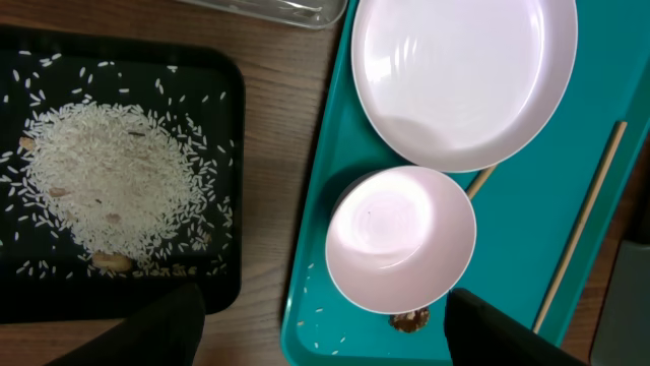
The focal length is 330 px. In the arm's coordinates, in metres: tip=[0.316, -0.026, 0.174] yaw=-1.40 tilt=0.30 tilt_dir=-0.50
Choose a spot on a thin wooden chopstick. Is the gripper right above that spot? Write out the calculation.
Thin wooden chopstick: pixel (614, 141)
Spot straight below the gripper: (283, 176)
Gap right in the image ≈ 0.315 m
Gap up in the image ≈ 0.028 m
Image right, in the arm's axes = (cos(yaw), sin(yaw)) = (cos(-1.40), sin(-1.40)) = (0.170, -0.985)
Image up, in the arm's axes = (-sin(yaw), cos(yaw)) = (0.985, 0.170)
Move = gap right · image right + gap up · image up = 0.315 · (0.170, -0.985) + 0.028 · (0.985, 0.170) = (0.081, -0.306) m
New position = tip + move = (0.316, -0.026) + (0.081, -0.306) = (0.397, -0.332) m
Distance to move = √(0.081² + (-0.306)²) = 0.317 m
Lined up (within 0.02 m)? 0.317 ≥ 0.02, so no
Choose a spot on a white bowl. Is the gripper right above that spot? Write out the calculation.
White bowl: pixel (402, 225)
Spot straight below the gripper: (283, 176)
Gap right in the image ≈ 0.105 m
Gap up in the image ≈ -0.045 m
Image right, in the arm's axes = (cos(yaw), sin(yaw)) = (cos(-1.40), sin(-1.40)) = (0.170, -0.985)
Image up, in the arm's axes = (-sin(yaw), cos(yaw)) = (0.985, 0.170)
Move = gap right · image right + gap up · image up = 0.105 · (0.170, -0.985) + (-0.045) · (0.985, 0.170) = (-0.026, -0.111) m
New position = tip + move = (0.316, -0.026) + (-0.026, -0.111) = (0.290, -0.137) m
Distance to move = √((-0.026)² + (-0.111)²) = 0.114 m
Lined up (within 0.02 m)? 0.114 ≥ 0.02, so no
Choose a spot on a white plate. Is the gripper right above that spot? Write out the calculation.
White plate: pixel (463, 61)
Spot straight below the gripper: (283, 176)
Gap right in the image ≈ 0.147 m
Gap up in the image ≈ 0.093 m
Image right, in the arm's axes = (cos(yaw), sin(yaw)) = (cos(-1.40), sin(-1.40)) = (0.170, -0.985)
Image up, in the arm's axes = (-sin(yaw), cos(yaw)) = (0.985, 0.170)
Move = gap right · image right + gap up · image up = 0.147 · (0.170, -0.985) + 0.093 · (0.985, 0.170) = (0.117, -0.129) m
New position = tip + move = (0.316, -0.026) + (0.117, -0.129) = (0.433, -0.155) m
Distance to move = √(0.117² + (-0.129)²) = 0.174 m
Lined up (within 0.02 m)? 0.174 ≥ 0.02, so no
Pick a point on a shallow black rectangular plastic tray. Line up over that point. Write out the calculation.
Shallow black rectangular plastic tray: pixel (48, 299)
Spot straight below the gripper: (283, 176)
Gap right in the image ≈ -0.177 m
Gap up in the image ≈ -0.087 m
Image right, in the arm's axes = (cos(yaw), sin(yaw)) = (cos(-1.40), sin(-1.40)) = (0.170, -0.985)
Image up, in the arm's axes = (-sin(yaw), cos(yaw)) = (0.985, 0.170)
Move = gap right · image right + gap up · image up = -0.177 · (0.170, -0.985) + (-0.087) · (0.985, 0.170) = (-0.116, 0.160) m
New position = tip + move = (0.316, -0.026) + (-0.116, 0.160) = (0.200, 0.134) m
Distance to move = √((-0.116)² + 0.160²) = 0.198 m
Lined up before moving (within 0.02 m)? 0.198 ≥ 0.02, so no
